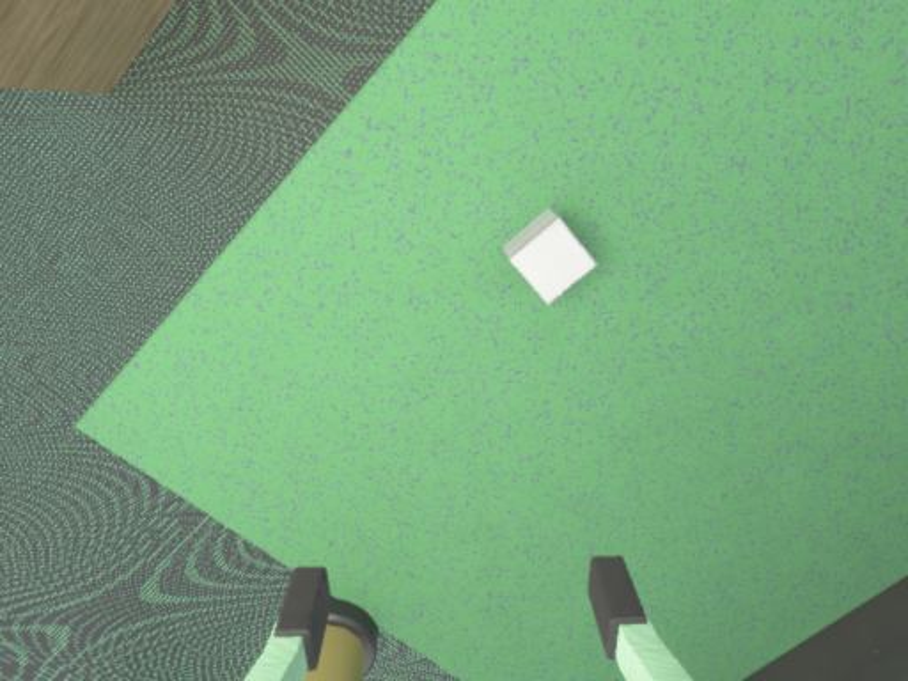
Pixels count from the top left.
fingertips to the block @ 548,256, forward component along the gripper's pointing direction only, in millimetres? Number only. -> 229
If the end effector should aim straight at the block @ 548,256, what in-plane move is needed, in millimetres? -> right: 61 / up: 20
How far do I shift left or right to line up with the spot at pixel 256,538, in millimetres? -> left: 159
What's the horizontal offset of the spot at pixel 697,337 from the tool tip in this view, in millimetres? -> right: 181
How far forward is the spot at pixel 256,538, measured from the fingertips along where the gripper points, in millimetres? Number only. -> 258
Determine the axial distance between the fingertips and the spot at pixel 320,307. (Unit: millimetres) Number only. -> 264
